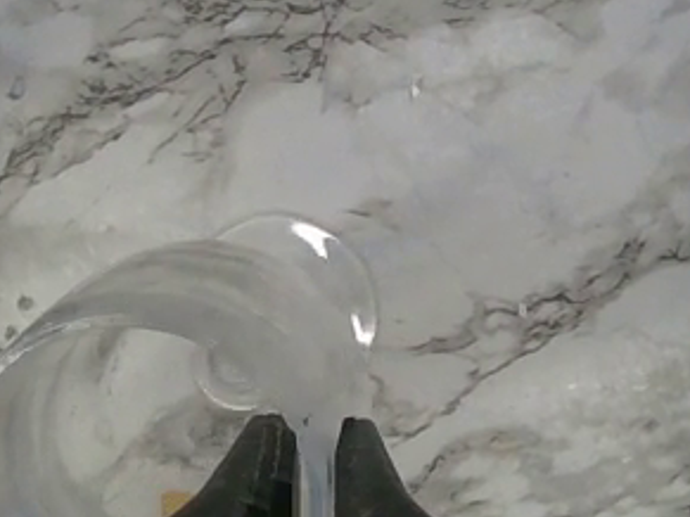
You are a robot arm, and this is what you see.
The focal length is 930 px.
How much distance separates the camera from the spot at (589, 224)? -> 304 millimeters
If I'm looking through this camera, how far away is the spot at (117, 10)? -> 311 millimeters
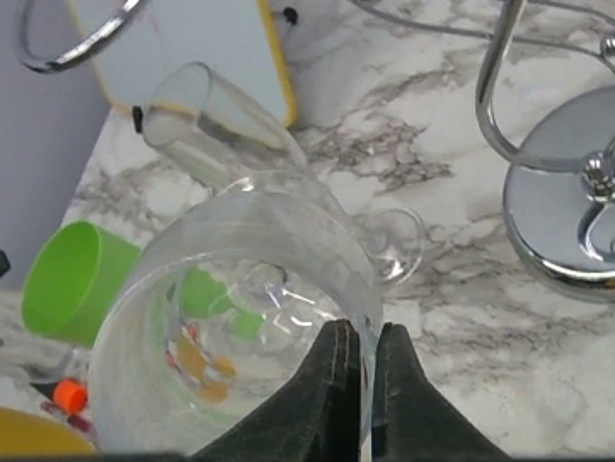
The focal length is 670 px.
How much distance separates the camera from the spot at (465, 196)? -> 484 millimeters
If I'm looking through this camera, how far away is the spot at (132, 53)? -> 745 millimeters
